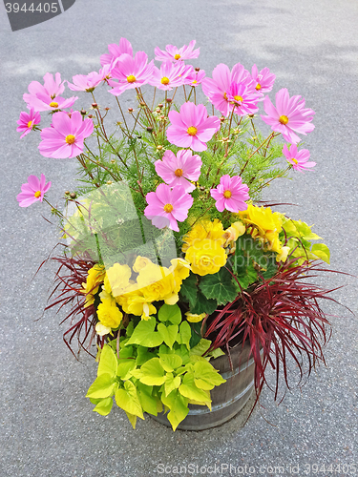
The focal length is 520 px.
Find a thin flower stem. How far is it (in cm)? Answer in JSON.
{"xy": [256, 151], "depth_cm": 89.7}
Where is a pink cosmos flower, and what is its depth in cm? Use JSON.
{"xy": [65, 135], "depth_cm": 77.8}
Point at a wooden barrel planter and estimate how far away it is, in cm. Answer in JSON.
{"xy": [221, 393], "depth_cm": 108.0}
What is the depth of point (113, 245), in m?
0.938
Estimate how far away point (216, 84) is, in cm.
82.4
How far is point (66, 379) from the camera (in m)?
1.345
